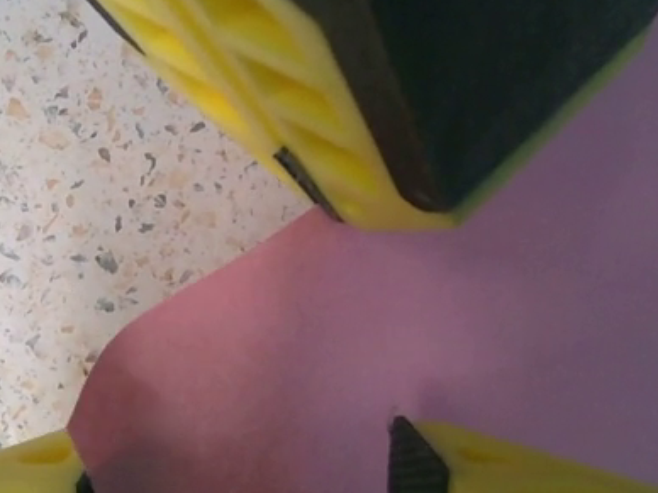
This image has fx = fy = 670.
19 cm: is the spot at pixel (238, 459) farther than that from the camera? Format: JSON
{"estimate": false}
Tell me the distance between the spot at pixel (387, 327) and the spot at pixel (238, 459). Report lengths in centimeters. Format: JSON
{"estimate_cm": 3.8}
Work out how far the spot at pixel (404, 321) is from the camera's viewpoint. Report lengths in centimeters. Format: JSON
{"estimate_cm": 13.3}
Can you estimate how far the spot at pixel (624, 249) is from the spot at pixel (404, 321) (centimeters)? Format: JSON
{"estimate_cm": 5.0}
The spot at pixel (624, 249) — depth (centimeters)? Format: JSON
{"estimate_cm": 14.5}
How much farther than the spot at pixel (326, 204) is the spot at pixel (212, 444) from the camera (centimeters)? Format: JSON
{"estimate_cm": 3.0}
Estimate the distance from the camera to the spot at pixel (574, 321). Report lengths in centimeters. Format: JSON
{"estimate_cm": 14.1}
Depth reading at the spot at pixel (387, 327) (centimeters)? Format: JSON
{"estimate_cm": 13.3}
